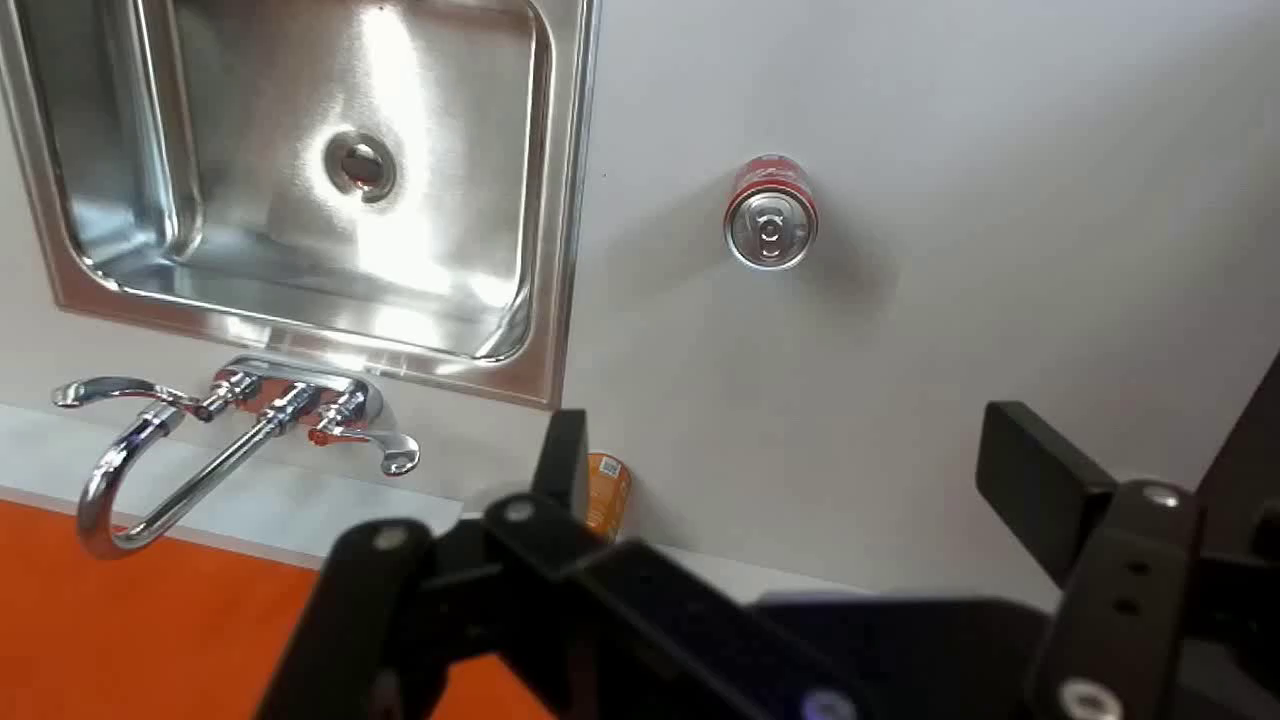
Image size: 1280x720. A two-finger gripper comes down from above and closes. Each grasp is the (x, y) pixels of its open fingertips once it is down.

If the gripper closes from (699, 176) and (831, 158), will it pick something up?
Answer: No

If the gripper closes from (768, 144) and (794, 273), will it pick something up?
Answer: Yes

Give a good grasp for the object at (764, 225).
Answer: [[710, 214], [833, 213]]

